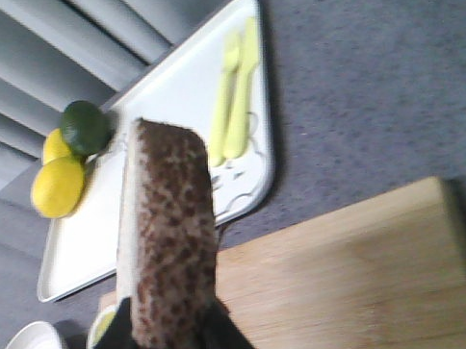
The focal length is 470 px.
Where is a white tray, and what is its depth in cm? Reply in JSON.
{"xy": [176, 93], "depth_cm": 54.3}
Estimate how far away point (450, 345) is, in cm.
21.2
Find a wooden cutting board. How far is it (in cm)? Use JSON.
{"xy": [353, 297], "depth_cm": 25.7}
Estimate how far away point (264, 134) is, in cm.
37.6
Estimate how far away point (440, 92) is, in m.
0.286
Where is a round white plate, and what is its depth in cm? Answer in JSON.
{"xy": [37, 346], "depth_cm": 53.5}
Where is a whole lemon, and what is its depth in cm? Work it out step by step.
Location: (58, 182)
Edges: (57, 159), (57, 216)
Size in pixels = 216 - 159 = 57 px
Actual size ≈ 7.5 cm
Distance = focal length * actual size / size in pixels = 470 * 7.5 / 57 = 61.8 cm
